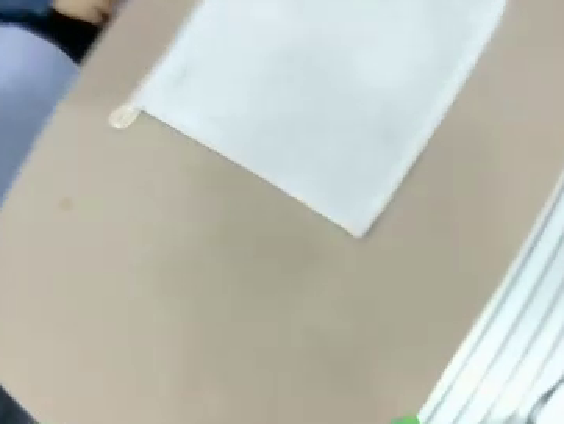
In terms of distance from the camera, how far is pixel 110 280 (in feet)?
2.170

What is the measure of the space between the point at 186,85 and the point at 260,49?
10.1 centimetres

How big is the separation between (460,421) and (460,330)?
0.181m

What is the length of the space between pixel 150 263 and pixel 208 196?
4.12 inches

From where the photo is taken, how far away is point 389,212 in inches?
23.46

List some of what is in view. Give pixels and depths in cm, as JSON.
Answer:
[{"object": "towel", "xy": [330, 53], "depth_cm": 64.9}]

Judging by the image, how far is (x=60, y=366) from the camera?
0.657m

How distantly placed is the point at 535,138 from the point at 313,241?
0.883 ft

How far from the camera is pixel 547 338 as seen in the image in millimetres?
650

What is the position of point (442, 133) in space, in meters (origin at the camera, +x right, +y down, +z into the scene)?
(0.175, -0.087, 0.599)

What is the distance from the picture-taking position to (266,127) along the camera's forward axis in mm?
650

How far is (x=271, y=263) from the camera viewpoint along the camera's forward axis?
616 millimetres

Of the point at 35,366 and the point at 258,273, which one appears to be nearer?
the point at 258,273

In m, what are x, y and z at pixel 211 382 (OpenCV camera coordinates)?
(-0.077, 0.188, 0.605)

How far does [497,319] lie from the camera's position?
2.201 feet

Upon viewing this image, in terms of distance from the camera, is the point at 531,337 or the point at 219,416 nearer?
the point at 219,416

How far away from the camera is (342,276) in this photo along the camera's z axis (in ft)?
1.949

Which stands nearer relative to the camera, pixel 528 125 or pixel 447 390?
pixel 528 125
